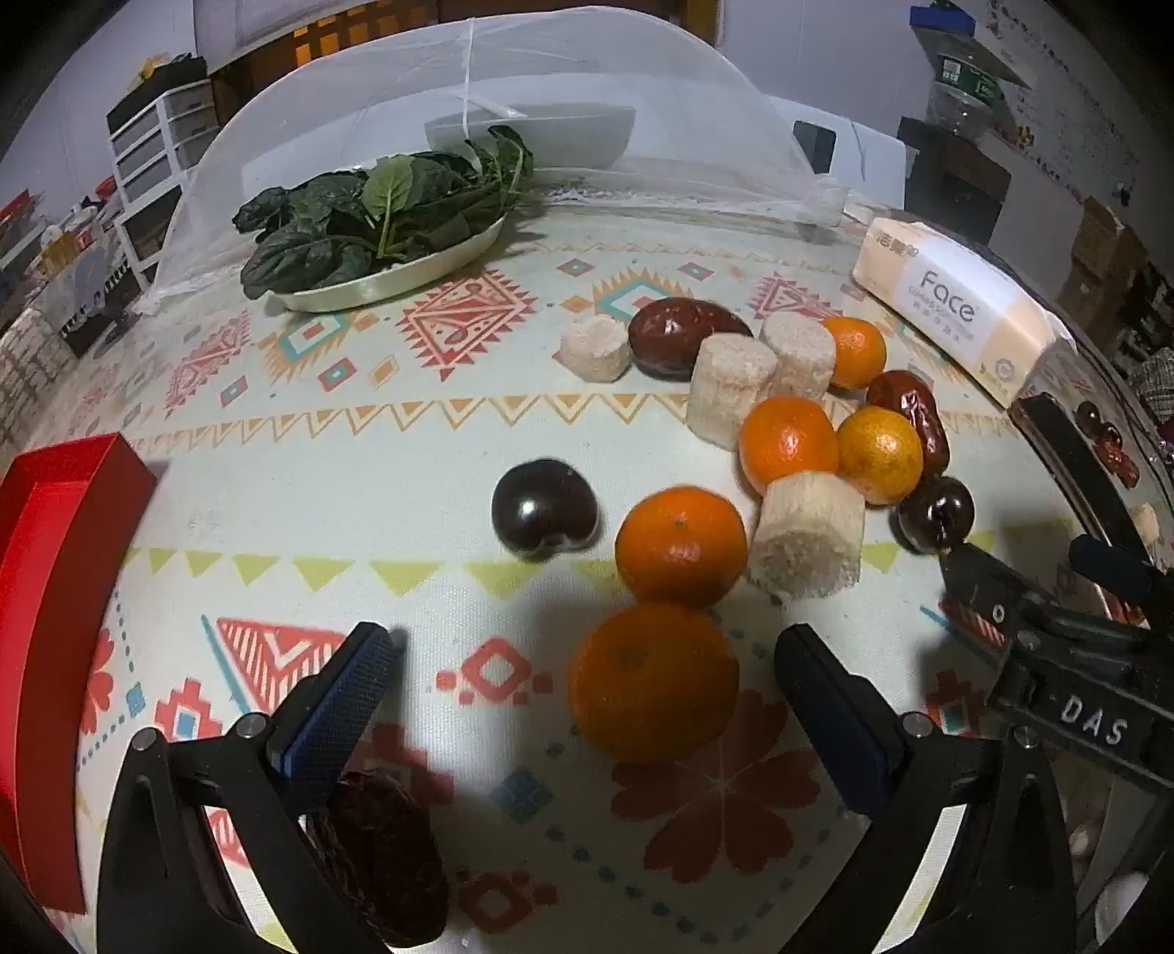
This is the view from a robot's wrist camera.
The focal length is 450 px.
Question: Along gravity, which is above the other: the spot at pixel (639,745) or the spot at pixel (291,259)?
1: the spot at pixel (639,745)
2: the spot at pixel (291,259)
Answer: 2

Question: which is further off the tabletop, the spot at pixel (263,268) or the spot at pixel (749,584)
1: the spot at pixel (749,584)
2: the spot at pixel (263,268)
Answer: 2

